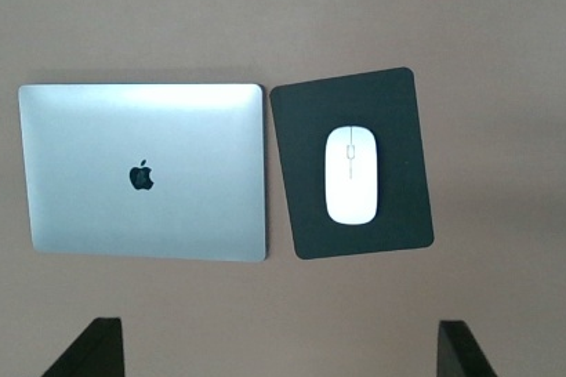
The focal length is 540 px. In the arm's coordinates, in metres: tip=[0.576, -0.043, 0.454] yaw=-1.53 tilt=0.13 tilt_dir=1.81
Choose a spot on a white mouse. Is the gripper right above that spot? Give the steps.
White mouse: at (351, 149)
Going straight down, the gripper lands at: (354, 156)
Error right in the picture ≈ -0.003 m
Error up in the picture ≈ 0.007 m
Picture right, in the arm's axes = (cos(yaw), sin(yaw)) = (cos(-1.53), sin(-1.53)) = (0.041, -0.999)
Picture up, in the arm's axes = (-sin(yaw), cos(yaw)) = (0.999, 0.041)
Move = error right * picture right + error up * picture up = -0.003 * (0.041, -0.999) + 0.007 * (0.999, 0.041) = (0.007, 0.003) m
Goal = tip + move = (0.576, -0.043) + (0.007, 0.003) = (0.583, -0.040) m
Length of the move = sqrt(0.007^2 + 0.003^2) = 0.008 m
Lined up (within 0.02 m)? 0.008 < 0.02, so yes
